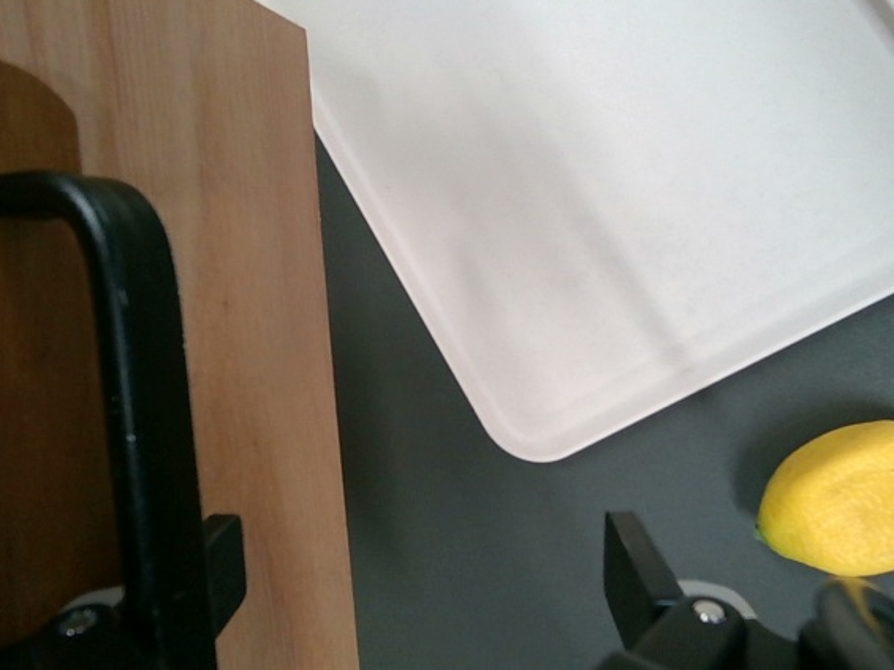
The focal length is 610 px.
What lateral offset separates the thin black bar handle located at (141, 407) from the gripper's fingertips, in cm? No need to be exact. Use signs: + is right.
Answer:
-4
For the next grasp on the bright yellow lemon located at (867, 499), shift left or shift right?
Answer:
right
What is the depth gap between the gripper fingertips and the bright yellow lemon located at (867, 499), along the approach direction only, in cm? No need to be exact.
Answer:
9
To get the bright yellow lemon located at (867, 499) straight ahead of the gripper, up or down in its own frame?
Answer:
down
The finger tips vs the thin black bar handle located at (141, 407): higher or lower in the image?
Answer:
lower
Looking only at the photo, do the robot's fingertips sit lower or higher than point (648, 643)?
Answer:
higher
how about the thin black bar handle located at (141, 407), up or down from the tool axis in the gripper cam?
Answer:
up
